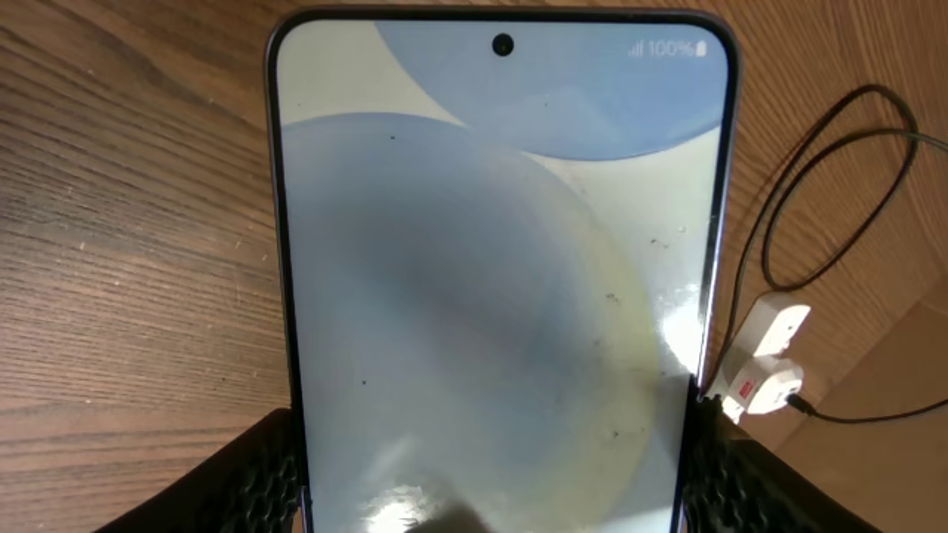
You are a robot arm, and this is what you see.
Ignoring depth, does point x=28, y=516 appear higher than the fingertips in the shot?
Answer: no
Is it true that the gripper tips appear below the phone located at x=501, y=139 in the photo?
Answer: yes
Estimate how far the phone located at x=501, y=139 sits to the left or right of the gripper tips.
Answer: 0.2in right
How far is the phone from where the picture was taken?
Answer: 2.8in
